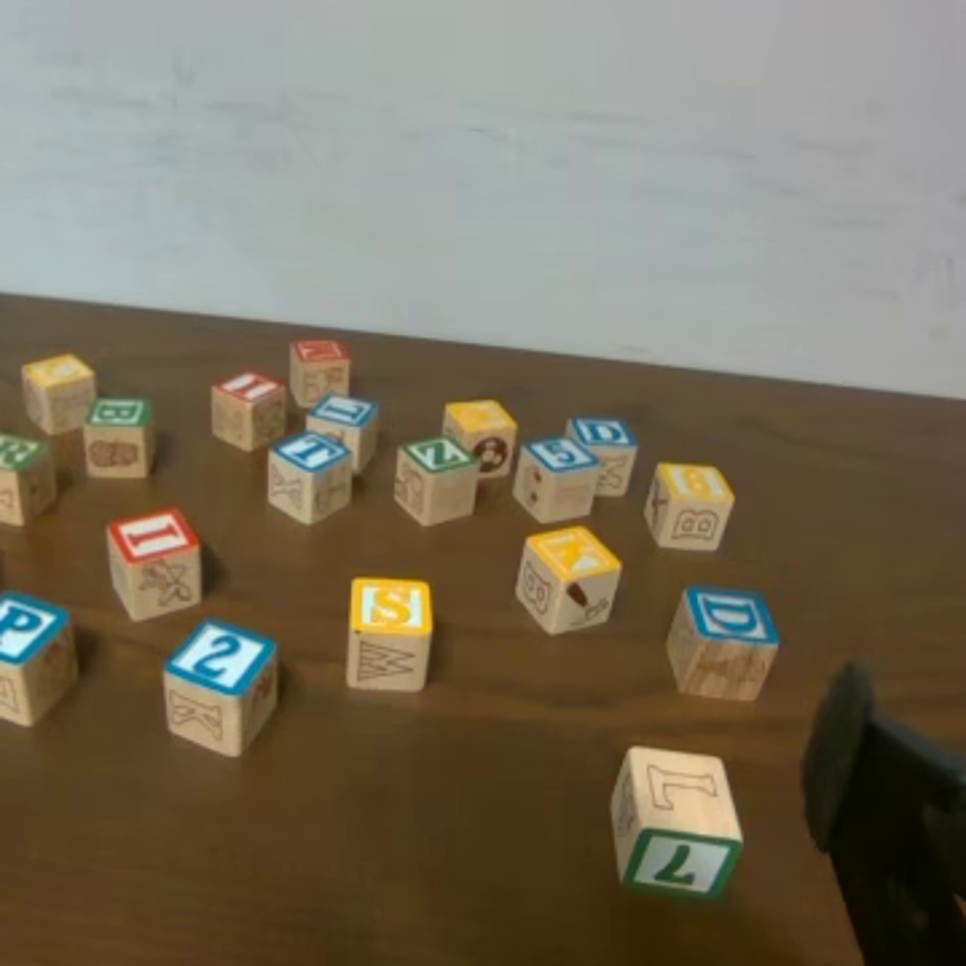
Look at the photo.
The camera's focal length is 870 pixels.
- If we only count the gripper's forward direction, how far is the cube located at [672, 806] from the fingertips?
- 12.3 cm
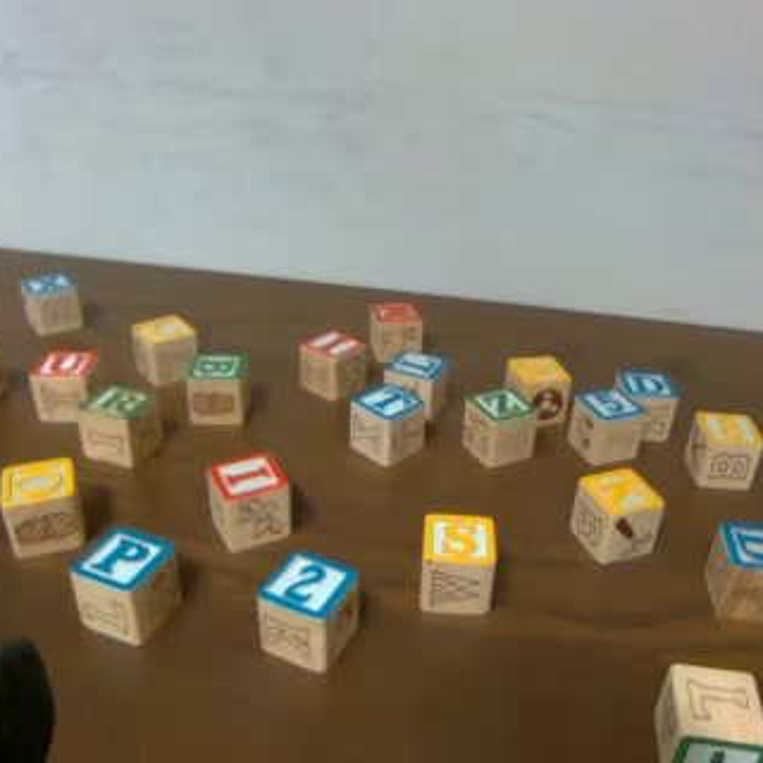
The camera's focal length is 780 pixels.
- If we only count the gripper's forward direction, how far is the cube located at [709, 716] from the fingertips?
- 12.4 cm
